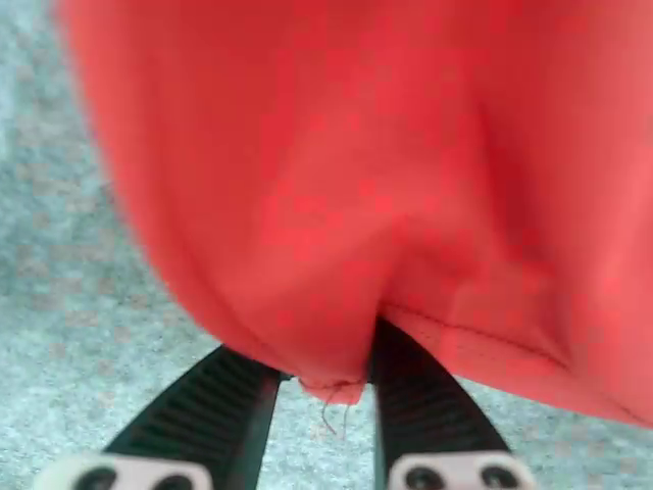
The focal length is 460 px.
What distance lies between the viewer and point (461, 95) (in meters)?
0.10

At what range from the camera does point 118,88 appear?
91 mm

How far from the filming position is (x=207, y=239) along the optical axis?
0.360 ft

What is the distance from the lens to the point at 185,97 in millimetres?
94

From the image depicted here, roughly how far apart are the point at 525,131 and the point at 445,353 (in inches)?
2.51

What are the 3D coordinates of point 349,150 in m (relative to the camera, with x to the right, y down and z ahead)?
(0.006, -0.020, 0.103)

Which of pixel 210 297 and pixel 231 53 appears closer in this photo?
pixel 231 53

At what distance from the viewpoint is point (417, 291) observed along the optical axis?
123 millimetres

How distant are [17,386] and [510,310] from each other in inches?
6.05

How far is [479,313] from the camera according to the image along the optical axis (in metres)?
0.12

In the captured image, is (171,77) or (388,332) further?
(388,332)

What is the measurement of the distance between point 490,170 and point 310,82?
0.05 m

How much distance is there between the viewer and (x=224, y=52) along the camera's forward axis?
9.1 centimetres

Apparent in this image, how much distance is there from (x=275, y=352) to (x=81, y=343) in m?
0.06

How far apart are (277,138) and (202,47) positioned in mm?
23

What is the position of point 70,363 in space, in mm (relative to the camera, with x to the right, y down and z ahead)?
(-76, 38, 141)

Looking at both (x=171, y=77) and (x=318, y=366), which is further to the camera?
(x=318, y=366)

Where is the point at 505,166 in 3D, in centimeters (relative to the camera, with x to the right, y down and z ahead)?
(4.2, -1.6, 10.5)

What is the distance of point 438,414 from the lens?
0.09m

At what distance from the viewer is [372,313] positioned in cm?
12.0
